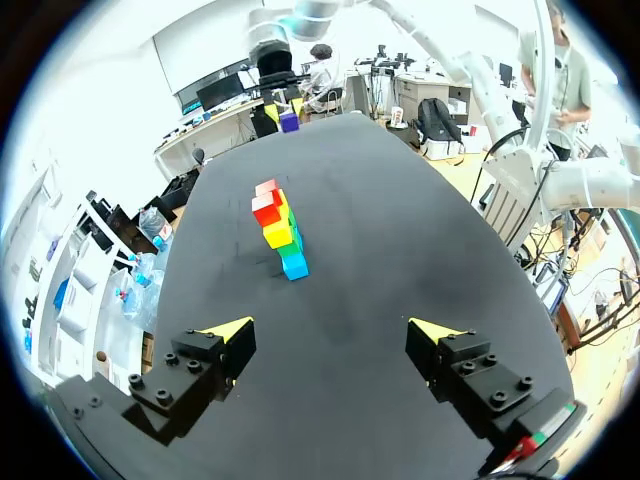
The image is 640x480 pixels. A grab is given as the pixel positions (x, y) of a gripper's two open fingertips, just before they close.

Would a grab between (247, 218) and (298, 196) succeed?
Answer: Yes

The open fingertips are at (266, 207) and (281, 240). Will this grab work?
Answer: No

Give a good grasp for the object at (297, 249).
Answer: [[253, 224], [290, 211]]

